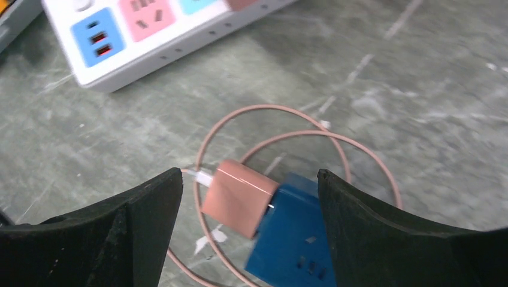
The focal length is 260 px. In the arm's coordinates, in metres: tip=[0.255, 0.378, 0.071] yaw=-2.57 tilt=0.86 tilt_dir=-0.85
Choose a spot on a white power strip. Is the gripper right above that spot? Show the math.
White power strip: pixel (124, 37)
Where the gripper would land: (264, 164)
Offset right in the image ≈ -0.096 m
Offset up in the image ≈ 0.093 m
Image right, in the arm's axes = (cos(yaw), sin(yaw)) = (cos(-2.57), sin(-2.57)) = (-0.841, -0.541)
Image up, in the arm's axes = (-sin(yaw), cos(yaw)) = (0.541, -0.841)
Move = offset right × image right + offset up × image up = -0.096 × (-0.841, -0.541) + 0.093 × (0.541, -0.841) = (0.131, -0.026) m
Target = tip + move = (0.255, 0.378) + (0.131, -0.026) = (0.386, 0.352) m
Length of the move = √(0.131² + (-0.026)²) = 0.134 m
Lined up (within 0.02 m)? 0.134 ≥ 0.02, so no
